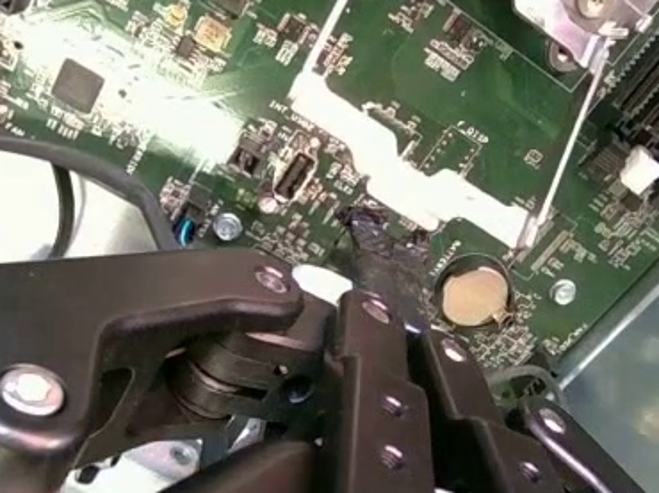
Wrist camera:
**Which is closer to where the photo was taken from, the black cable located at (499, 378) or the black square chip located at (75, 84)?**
The black square chip.

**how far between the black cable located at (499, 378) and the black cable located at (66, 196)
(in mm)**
~142 mm.

